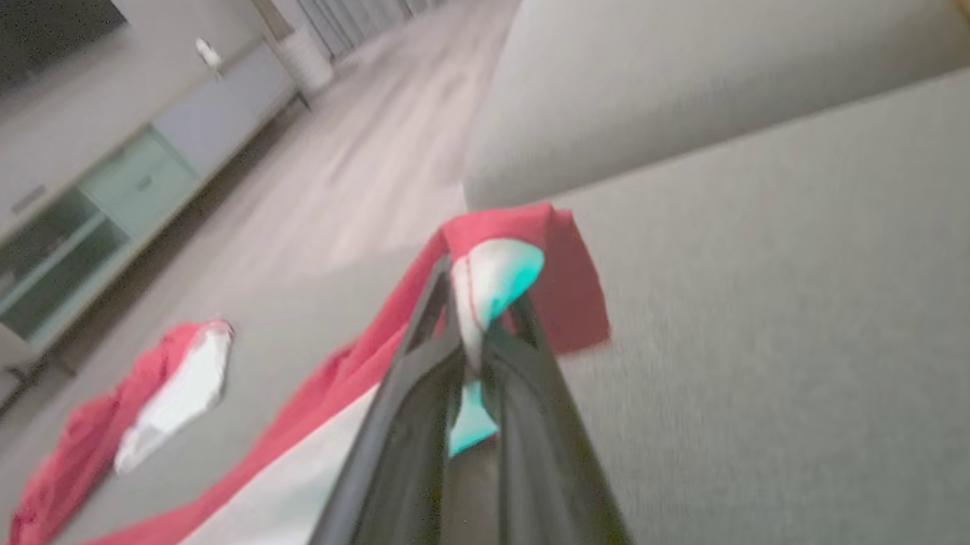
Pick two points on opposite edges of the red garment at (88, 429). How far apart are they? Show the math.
Actual size ≈ 5.3 cm
Endpoints: (69, 417), (117, 449)
Size in the image = √((117 - 69)² + (449 - 417)²) = 58 px
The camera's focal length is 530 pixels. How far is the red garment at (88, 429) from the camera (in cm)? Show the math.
Depth = focal length · actual size / size in the image = 530 · 5.3 / 58 = 48.4 cm
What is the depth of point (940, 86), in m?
0.345
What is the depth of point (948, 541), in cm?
17.3
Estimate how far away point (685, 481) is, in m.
0.229
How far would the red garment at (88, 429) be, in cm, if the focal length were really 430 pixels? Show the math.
Depth = focal length · actual size / size in the image = 430 · 5.3 / 58 = 39.3 cm
